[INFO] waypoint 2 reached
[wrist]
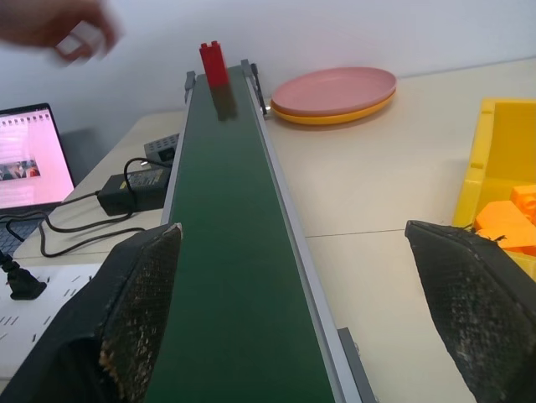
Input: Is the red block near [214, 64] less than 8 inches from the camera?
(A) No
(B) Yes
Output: (A) No
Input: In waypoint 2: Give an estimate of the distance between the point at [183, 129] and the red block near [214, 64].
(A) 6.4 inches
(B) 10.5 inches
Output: (A) 6.4 inches
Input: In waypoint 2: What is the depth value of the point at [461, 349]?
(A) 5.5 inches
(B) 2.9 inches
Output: (B) 2.9 inches
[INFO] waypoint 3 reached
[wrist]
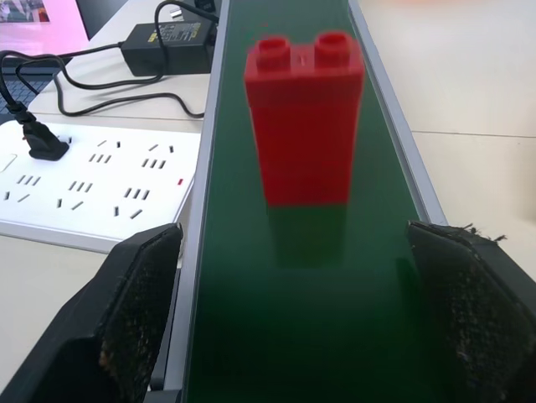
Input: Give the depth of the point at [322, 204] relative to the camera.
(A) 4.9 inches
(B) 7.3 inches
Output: (A) 4.9 inches
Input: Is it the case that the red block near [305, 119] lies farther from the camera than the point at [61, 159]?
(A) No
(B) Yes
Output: (A) No
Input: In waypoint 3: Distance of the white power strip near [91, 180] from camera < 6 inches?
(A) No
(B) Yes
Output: (A) No
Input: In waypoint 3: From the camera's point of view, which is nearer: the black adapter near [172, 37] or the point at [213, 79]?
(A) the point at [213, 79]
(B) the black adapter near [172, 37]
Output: (A) the point at [213, 79]
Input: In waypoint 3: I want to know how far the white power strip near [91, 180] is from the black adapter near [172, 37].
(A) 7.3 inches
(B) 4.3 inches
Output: (A) 7.3 inches
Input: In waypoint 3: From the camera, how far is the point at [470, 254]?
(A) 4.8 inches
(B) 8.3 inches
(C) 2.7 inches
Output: (C) 2.7 inches
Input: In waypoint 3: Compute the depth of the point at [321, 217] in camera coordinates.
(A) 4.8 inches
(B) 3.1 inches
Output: (A) 4.8 inches
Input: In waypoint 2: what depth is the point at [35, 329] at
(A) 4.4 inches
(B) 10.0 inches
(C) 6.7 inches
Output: (B) 10.0 inches
